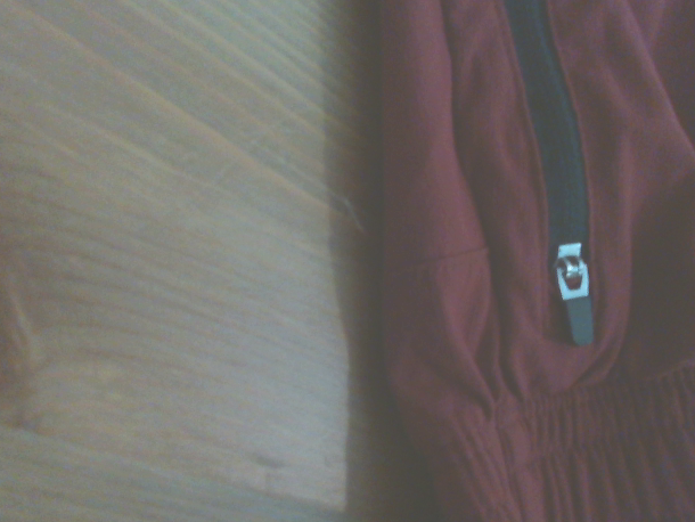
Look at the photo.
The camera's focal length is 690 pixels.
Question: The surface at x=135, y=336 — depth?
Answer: approximately 10.6 centimetres

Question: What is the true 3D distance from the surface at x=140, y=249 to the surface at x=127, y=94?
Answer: approximately 2.4 centimetres

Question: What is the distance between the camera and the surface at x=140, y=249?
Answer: approximately 10.7 centimetres

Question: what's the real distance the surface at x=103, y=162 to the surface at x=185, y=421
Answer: approximately 4.2 centimetres

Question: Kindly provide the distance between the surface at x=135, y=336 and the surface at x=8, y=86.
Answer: approximately 4.0 centimetres

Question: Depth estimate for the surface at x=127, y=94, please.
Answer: approximately 10.8 centimetres

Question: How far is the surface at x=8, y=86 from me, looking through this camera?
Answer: approximately 9.8 centimetres

